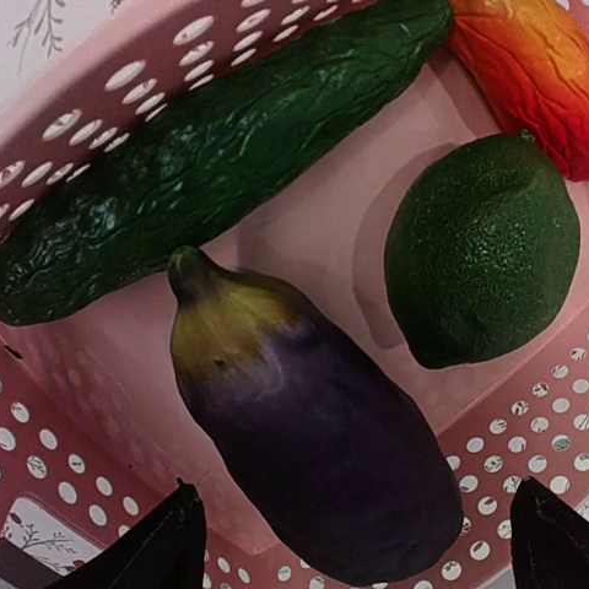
Q: How far must the arm move sideways so the gripper is aligned with the cucumber seen at (239, 138)?
(1) right by 29 millimetres
(2) left by 29 millimetres
A: 2
Q: what sideways move puts the gripper in line with the purple eggplant seen at (334, 454)?
A: left by 6 millimetres
Q: Does the TCP fall short of the cucumber seen at (239, 138) after 87 millimetres along its heading?
(1) No
(2) Yes
A: 1
Q: gripper pushed 7 millimetres where it points... still short of the purple eggplant seen at (334, 454)?
(1) Yes
(2) No
A: 1
